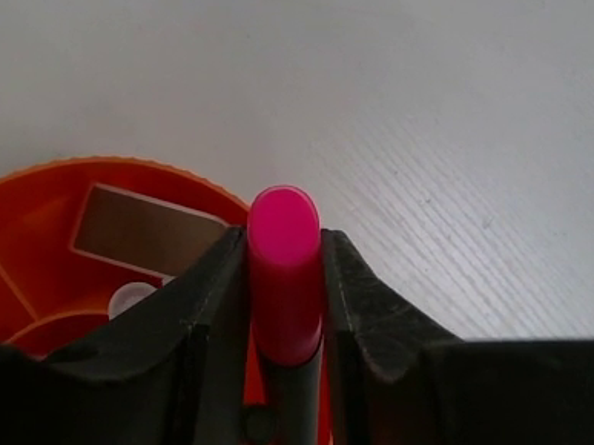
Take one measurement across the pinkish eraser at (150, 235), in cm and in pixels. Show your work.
Physical size: about 2.5 cm
Edge pixels: (139, 269), (162, 201)
Size in the image = sqrt((162 - 139)^2 + (269 - 201)^2) = 72 px
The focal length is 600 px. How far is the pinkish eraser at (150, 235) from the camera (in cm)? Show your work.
Distance from the camera = focal length * physical size / size in the image = 600 * 2.5 / 72 = 20.8 cm
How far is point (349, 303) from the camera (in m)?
0.095
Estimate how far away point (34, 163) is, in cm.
26.9
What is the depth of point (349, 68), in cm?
30.2
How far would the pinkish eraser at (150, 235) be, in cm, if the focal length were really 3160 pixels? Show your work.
Distance from the camera = focal length * physical size / size in the image = 3160 * 2.5 / 72 = 109.7 cm
